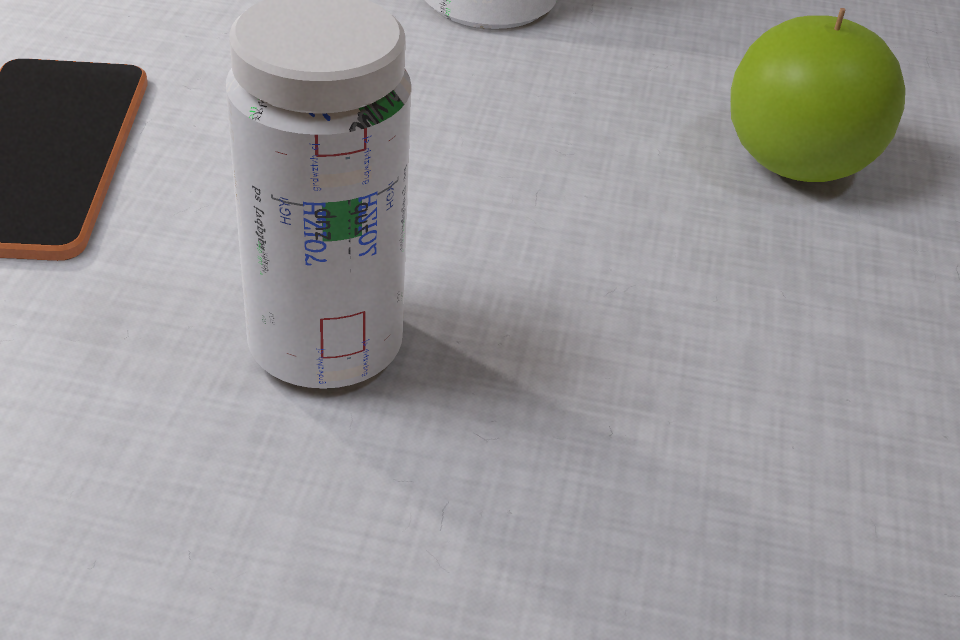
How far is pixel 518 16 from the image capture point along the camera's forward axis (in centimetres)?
67.6

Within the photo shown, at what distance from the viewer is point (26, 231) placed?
51.0 cm

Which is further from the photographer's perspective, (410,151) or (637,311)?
(410,151)

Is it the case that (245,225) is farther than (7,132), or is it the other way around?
(7,132)

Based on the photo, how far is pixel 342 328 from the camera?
1.436 ft

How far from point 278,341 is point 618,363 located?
0.454 feet

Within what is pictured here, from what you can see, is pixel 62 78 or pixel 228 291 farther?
pixel 62 78

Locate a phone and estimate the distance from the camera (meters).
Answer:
(60, 150), 0.554 meters

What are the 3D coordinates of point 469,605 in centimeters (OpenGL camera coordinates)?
(-0.3, -9.5, -39.6)

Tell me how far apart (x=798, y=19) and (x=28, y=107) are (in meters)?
0.37

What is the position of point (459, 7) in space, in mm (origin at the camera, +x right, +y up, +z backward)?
(-12, 176, -672)

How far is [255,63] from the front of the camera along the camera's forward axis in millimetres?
372

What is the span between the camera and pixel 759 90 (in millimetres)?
554

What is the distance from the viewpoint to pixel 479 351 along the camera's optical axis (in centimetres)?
48.6

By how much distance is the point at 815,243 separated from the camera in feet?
1.82

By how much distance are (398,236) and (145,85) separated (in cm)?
24.4

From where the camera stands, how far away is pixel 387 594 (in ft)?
1.30

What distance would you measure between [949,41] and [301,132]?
484 mm
